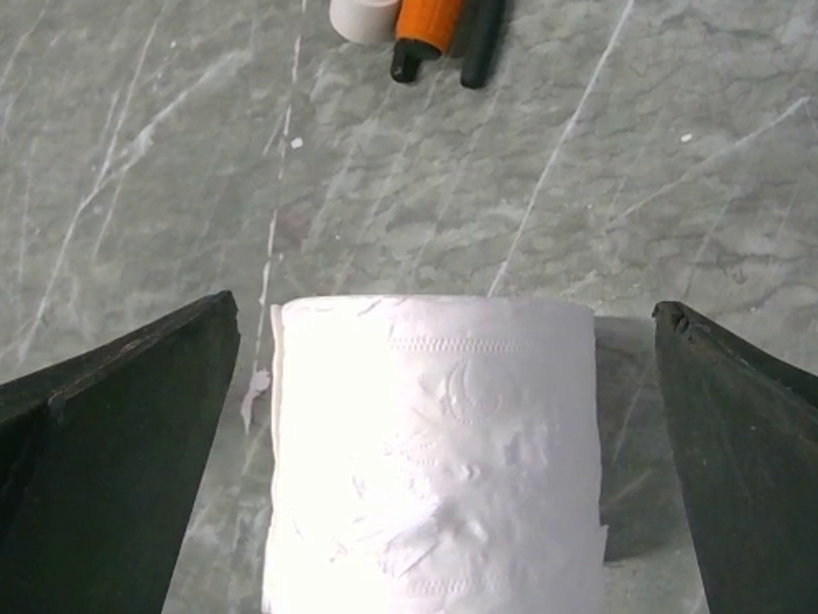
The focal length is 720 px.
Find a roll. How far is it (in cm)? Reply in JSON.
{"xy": [432, 458], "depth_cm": 20.3}
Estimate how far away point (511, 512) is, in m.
0.21
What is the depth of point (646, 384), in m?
0.28
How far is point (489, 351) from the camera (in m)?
0.21
